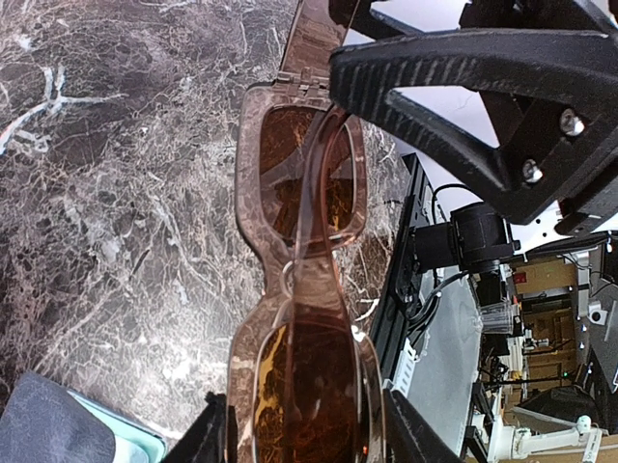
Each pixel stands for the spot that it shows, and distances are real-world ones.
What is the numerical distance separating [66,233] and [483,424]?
0.971m

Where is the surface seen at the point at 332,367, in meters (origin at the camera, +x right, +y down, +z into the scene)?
(0.009, 0.038, 0.088)

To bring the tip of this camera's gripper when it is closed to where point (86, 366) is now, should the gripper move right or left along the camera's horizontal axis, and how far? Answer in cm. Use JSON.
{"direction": "left", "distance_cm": 11.0}

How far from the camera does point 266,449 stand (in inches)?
3.09

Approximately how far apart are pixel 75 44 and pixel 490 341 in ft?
13.208

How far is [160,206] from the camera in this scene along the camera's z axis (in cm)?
18.6

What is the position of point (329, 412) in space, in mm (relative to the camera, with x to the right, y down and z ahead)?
(8, 49, 82)

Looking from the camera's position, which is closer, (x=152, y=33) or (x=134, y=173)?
(x=134, y=173)

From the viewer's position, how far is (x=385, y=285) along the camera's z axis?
1.268 ft

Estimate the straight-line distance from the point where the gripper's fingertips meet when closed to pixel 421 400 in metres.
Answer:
0.407

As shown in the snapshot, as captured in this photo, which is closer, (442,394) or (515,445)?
(442,394)

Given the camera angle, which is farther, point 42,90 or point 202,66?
point 202,66

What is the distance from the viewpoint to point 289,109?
0.371 feet

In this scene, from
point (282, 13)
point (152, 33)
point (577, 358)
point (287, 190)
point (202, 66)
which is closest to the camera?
point (287, 190)

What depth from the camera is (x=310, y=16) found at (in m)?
0.110

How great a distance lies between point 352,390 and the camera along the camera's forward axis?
86 mm

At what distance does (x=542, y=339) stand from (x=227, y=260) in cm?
501.1

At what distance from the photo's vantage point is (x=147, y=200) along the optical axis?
7.07 inches

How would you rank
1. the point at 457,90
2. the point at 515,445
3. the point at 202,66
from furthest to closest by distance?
the point at 515,445 → the point at 457,90 → the point at 202,66

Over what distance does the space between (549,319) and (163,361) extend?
16.966 feet

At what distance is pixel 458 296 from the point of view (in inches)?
24.90

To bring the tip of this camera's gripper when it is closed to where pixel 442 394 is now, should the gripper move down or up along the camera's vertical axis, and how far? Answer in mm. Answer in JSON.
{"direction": "down", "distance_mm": 223}

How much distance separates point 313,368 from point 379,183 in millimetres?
367

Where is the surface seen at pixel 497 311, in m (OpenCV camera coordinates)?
(0.492, 0.195, 0.712)

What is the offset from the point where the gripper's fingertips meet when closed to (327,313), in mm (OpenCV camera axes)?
(5, -32, -2)

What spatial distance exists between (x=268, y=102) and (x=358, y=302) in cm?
26.0

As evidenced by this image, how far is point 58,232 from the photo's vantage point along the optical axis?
135 mm
